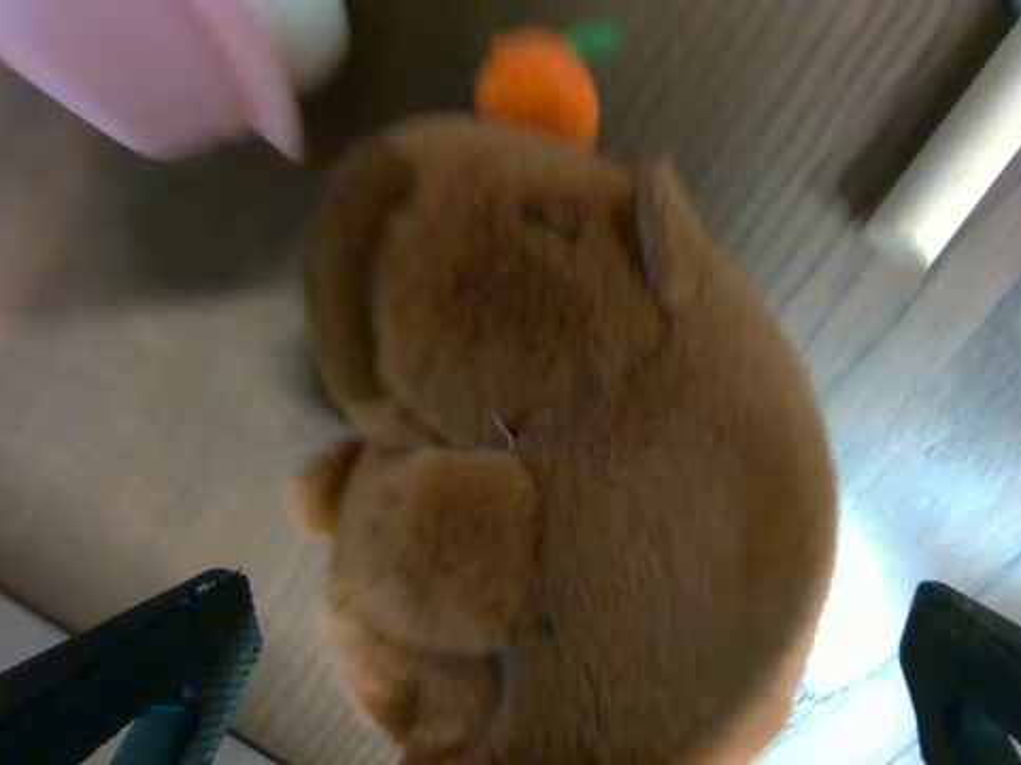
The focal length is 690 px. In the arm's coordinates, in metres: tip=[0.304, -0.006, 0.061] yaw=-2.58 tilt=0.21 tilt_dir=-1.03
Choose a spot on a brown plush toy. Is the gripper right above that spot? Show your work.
Brown plush toy: pixel (573, 502)
Spot straight below the gripper: (568, 632)
Error right in the picture: about 0.001 m
Error up in the picture: about 0.021 m
Picture right, in the arm's axes = (cos(yaw), sin(yaw)) = (cos(-2.58), sin(-2.58)) = (-0.846, -0.533)
Picture up, in the arm's axes = (-sin(yaw), cos(yaw)) = (0.533, -0.846)
Move = error right * picture right + error up * picture up = 0.001 * (-0.846, -0.533) + 0.021 * (0.533, -0.846) = (0.010, -0.018) m
New position = tip + move = (0.304, -0.006) + (0.010, -0.018) = (0.314, -0.024) m
Length of the move = sqrt(0.010^2 + (-0.018)^2) = 0.021 m
Lined up (within 0.02 m)? 0.021 >= 0.02, so no
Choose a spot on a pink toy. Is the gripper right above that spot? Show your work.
Pink toy: pixel (181, 73)
Spot straight below the gripper: (568, 632)
Error right in the picture: about -0.060 m
Error up in the picture: about 0.078 m
Picture right, in the arm's axes = (cos(yaw), sin(yaw)) = (cos(-2.58), sin(-2.58)) = (-0.846, -0.533)
Picture up, in the arm's axes = (-sin(yaw), cos(yaw)) = (0.533, -0.846)
Move = error right * picture right + error up * picture up = -0.060 * (-0.846, -0.533) + 0.078 * (0.533, -0.846) = (0.092, -0.034) m
New position = tip + move = (0.304, -0.006) + (0.092, -0.034) = (0.396, -0.040) m
Length of the move = sqrt(0.092^2 + (-0.034)^2) = 0.098 m
Lined up (within 0.02 m)? 0.098 >= 0.02, so no
